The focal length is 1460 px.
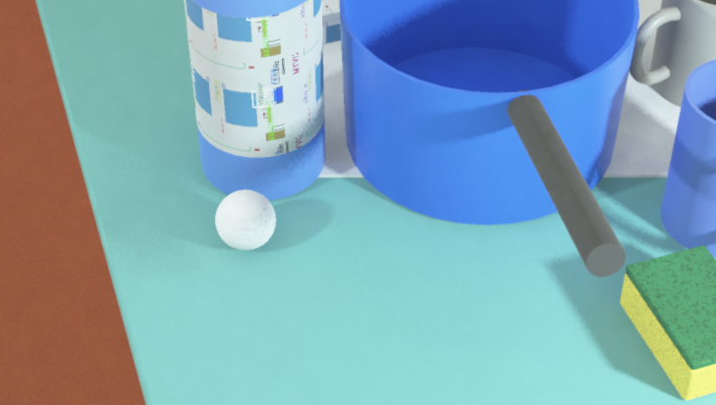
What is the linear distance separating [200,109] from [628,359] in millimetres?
323

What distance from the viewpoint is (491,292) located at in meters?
0.94

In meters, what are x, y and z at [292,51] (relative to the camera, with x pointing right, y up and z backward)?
(-0.042, 0.096, -0.925)

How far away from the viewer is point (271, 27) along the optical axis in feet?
2.97

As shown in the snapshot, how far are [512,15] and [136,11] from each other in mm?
302

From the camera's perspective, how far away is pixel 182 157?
1040 mm

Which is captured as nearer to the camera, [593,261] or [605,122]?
[593,261]

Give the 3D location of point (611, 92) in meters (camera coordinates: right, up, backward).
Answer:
(0.165, 0.072, -0.952)

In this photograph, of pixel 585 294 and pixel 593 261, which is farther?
pixel 585 294

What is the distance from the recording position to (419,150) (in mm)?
954

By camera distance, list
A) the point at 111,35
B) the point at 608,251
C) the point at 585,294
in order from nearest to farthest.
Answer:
the point at 608,251 < the point at 585,294 < the point at 111,35

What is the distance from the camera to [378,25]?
106.6 centimetres

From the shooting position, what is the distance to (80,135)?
1.06 metres

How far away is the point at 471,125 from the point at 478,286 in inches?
4.21

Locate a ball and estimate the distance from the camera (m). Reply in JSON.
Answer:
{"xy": [246, 220], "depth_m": 0.945}

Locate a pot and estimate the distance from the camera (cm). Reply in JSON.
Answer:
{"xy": [480, 132], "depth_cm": 92.7}

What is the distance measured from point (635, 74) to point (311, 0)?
265mm

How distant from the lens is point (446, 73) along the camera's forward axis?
109.8 centimetres

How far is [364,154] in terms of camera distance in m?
1.00
